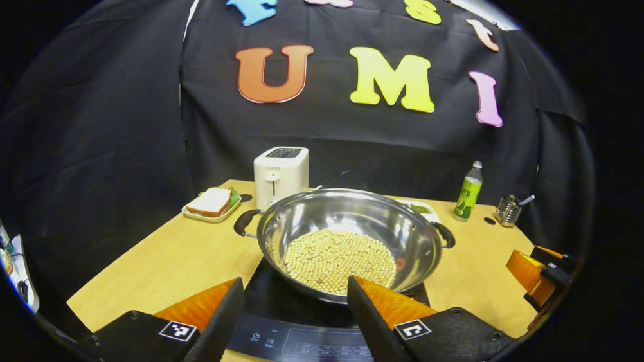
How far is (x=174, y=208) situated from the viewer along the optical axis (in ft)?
2.21

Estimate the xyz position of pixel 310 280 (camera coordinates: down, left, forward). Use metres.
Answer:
(0.160, 0.013, 0.260)

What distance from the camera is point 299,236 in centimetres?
35.3

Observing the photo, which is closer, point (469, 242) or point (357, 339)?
point (357, 339)

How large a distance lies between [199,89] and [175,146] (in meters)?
0.30

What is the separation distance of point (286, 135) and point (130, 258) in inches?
27.20

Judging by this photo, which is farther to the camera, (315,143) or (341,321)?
(315,143)

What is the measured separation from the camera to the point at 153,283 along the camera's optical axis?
21.9 centimetres

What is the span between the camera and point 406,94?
698mm

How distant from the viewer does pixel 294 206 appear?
14.21 inches

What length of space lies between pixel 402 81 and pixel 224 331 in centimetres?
89.4

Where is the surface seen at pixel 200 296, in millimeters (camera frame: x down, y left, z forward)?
(81, 73, 91)

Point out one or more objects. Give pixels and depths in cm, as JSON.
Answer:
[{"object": "sandwich", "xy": [209, 204], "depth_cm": 45.7}, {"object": "white toaster", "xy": [280, 175], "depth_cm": 47.3}, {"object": "black induction cooktop", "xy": [301, 339], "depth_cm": 16.9}, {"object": "steel pot", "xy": [349, 243], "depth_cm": 35.0}]

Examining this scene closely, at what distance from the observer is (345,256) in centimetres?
31.6

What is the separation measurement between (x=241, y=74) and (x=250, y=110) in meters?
0.19

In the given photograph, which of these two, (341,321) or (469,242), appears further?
(469,242)

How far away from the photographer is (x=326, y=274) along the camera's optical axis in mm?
276

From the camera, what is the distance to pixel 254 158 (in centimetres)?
78.8
